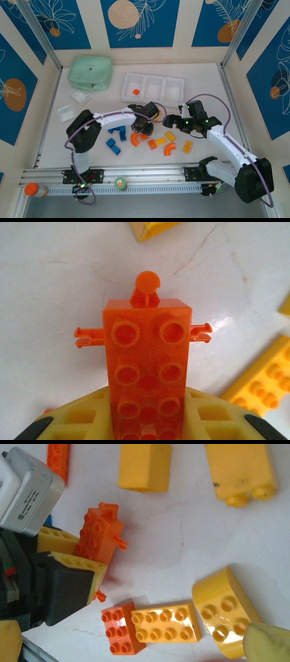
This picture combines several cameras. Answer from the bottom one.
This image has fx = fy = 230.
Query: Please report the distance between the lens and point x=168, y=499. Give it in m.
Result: Roughly 0.200 metres.
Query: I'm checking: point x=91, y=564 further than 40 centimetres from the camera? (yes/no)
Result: No.
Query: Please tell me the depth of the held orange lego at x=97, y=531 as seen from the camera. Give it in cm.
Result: Roughly 19.9 centimetres.
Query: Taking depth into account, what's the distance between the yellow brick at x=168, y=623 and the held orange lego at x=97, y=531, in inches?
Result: Roughly 4.0 inches.
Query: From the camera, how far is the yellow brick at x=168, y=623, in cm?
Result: Roughly 20.1 centimetres.
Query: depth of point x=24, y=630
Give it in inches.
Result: Roughly 5.8 inches.
